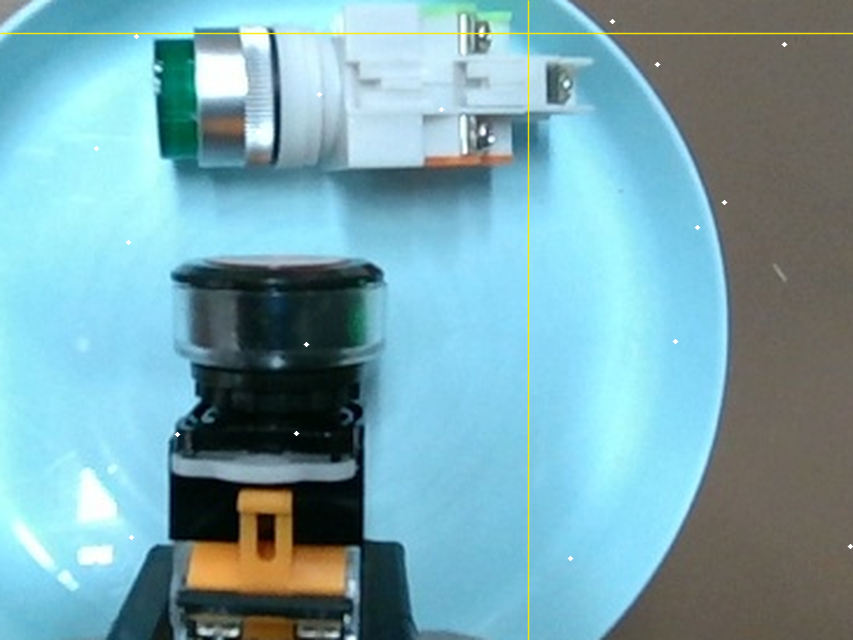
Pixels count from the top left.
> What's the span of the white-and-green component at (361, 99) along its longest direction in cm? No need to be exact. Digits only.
8
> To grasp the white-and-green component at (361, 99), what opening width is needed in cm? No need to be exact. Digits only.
3
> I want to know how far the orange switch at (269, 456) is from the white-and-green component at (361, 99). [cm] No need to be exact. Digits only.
7
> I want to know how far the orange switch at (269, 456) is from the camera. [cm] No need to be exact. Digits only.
14
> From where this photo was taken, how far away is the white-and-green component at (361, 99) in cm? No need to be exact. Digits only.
17
